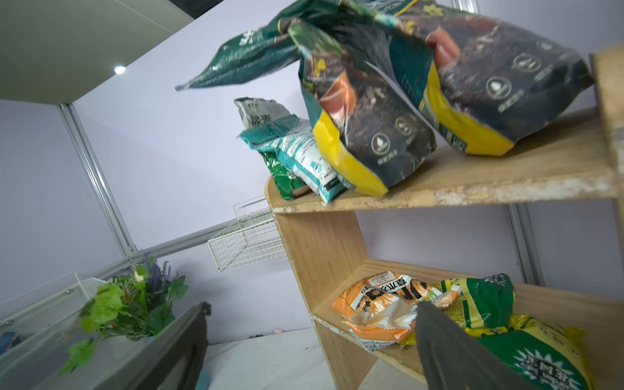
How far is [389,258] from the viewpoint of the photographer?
61.8 centimetres

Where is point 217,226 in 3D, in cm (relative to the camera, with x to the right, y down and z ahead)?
(-28.9, 10.6, 69.4)

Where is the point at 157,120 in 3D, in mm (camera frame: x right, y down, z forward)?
(-480, -208, 693)

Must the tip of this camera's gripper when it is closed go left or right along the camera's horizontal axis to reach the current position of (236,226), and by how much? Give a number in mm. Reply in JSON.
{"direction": "left", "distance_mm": 227}

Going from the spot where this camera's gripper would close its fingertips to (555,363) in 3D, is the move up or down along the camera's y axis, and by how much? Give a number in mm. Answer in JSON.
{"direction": "down", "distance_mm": 75}

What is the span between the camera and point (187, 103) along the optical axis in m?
0.66

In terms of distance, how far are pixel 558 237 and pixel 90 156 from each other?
4.368 ft

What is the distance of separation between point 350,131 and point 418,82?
0.311ft

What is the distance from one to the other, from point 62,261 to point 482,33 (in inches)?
41.08

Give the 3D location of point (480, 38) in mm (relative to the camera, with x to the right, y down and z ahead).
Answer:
(129, -106, 163)

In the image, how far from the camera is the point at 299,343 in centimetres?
66.6

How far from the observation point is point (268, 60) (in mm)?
217

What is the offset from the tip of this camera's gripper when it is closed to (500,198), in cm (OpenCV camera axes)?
(12.6, -4.6, 4.9)

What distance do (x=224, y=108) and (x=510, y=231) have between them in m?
0.82

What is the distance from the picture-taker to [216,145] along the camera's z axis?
0.67 metres

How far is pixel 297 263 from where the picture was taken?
1.386 feet

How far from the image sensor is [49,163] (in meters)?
0.69

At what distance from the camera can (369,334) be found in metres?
0.24

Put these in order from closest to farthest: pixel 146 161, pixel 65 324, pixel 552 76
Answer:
pixel 552 76 → pixel 65 324 → pixel 146 161

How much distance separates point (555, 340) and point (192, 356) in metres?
0.28

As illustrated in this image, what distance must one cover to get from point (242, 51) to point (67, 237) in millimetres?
867

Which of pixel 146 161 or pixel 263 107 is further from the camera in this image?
pixel 146 161

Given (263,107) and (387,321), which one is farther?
(263,107)

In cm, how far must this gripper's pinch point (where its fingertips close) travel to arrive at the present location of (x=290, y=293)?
65.9

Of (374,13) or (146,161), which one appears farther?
(146,161)

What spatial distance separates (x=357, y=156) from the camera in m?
0.18

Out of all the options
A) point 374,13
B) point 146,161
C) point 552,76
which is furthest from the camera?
point 146,161
